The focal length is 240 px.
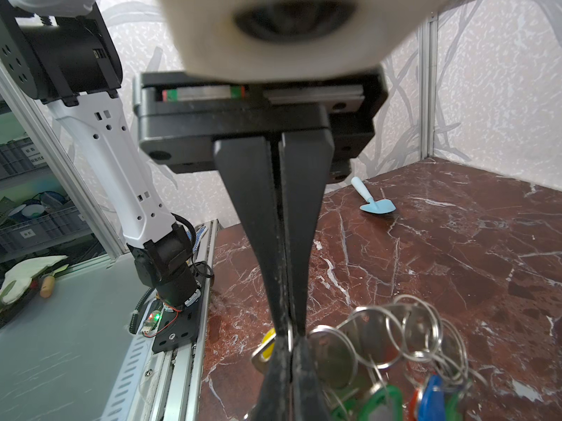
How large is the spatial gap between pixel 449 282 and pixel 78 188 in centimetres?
82.0

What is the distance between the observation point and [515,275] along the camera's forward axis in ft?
1.07

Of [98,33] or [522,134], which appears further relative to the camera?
[522,134]

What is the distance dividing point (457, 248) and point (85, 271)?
898 mm

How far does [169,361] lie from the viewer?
0.36 meters

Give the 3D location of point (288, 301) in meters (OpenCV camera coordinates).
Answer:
(0.003, 0.035, 0.097)

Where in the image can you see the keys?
(266, 342)

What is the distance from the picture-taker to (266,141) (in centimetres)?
8.8

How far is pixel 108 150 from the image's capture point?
29.9cm

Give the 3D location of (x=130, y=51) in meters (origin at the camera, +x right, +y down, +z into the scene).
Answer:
(-0.353, -0.351, 0.571)

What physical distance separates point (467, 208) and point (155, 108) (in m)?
0.58

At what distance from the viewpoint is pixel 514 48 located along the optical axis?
19.37 inches

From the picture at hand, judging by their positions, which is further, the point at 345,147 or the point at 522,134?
the point at 522,134

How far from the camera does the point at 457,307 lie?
30.9 centimetres

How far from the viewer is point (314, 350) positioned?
0.09 m

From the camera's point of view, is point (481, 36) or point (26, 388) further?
point (481, 36)

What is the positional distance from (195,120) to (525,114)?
0.72 m

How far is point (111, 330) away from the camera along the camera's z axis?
17.72 inches
